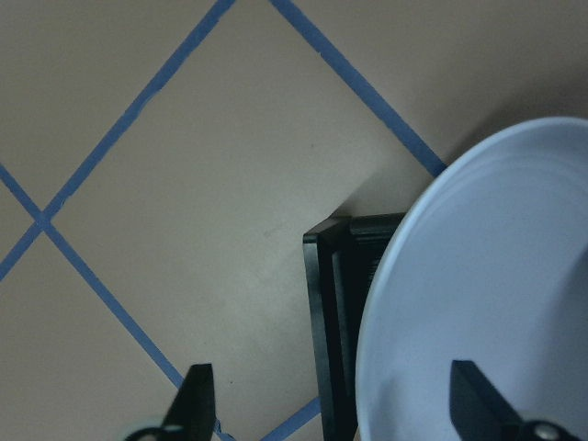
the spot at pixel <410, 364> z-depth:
19.8 cm
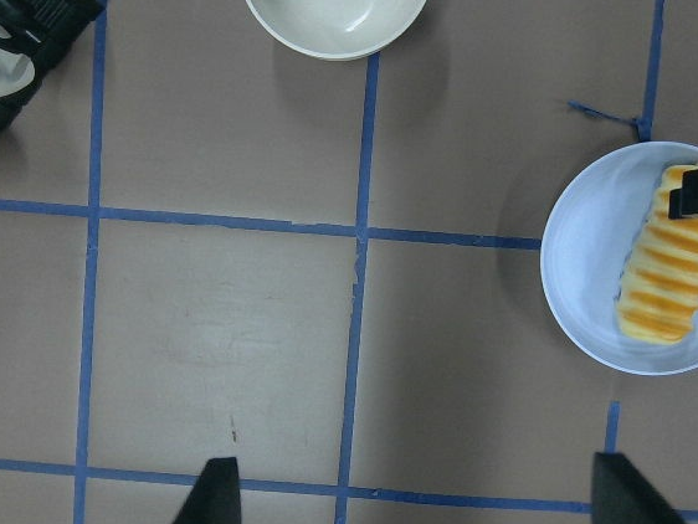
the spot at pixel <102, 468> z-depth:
55.1 cm
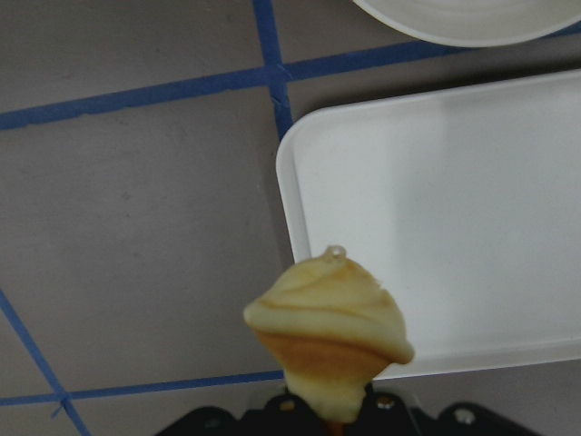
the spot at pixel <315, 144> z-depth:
25.4 cm
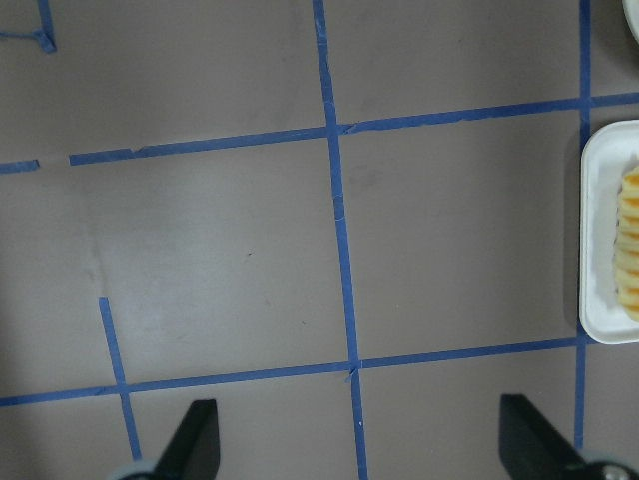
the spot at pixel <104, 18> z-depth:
41.1 cm
